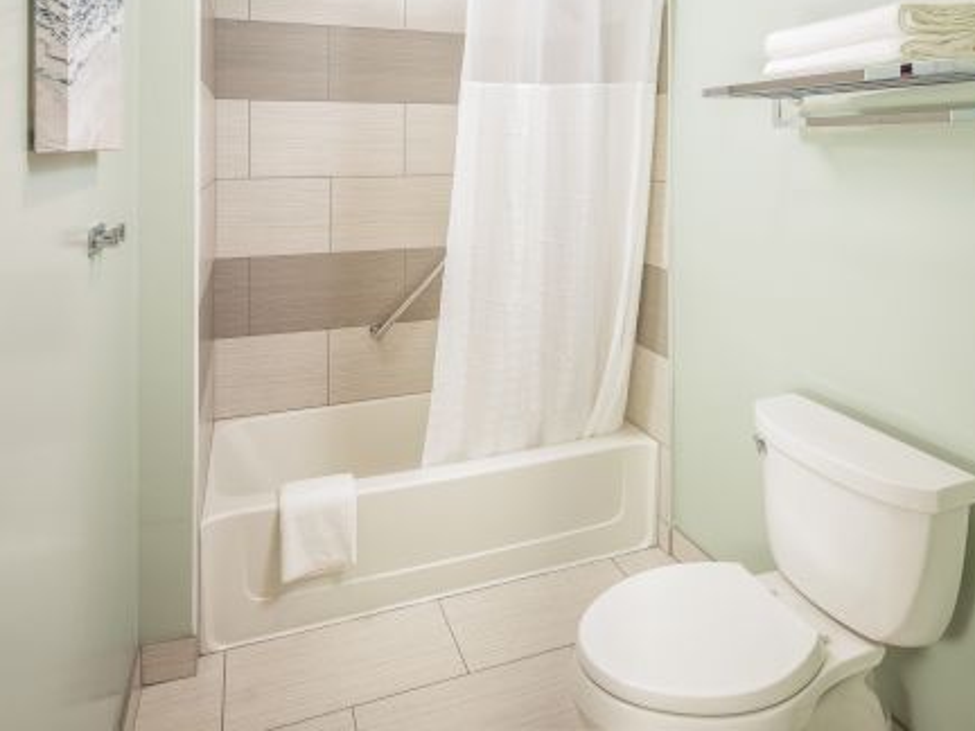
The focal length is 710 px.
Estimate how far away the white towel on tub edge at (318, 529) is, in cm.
200.2
